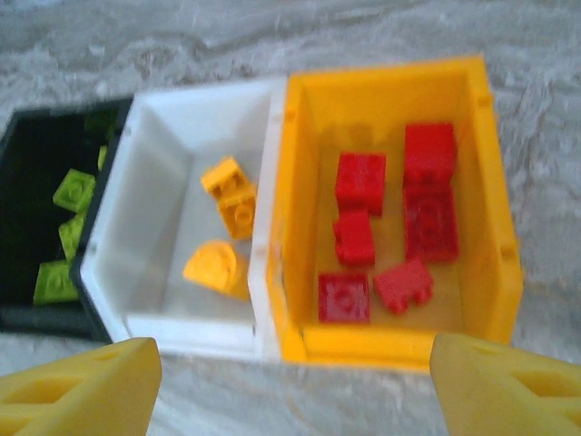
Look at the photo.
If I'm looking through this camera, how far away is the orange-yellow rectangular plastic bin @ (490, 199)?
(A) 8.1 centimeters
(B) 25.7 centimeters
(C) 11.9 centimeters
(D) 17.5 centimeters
D
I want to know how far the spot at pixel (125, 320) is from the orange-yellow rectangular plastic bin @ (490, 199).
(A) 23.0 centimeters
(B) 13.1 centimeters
A
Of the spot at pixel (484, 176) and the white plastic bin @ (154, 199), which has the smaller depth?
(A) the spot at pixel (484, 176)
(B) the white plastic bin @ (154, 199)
A
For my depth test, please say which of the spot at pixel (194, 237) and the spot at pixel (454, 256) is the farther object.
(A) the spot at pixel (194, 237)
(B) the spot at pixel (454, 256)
A
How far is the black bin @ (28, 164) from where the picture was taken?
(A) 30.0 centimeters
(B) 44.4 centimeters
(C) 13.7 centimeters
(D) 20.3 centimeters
A
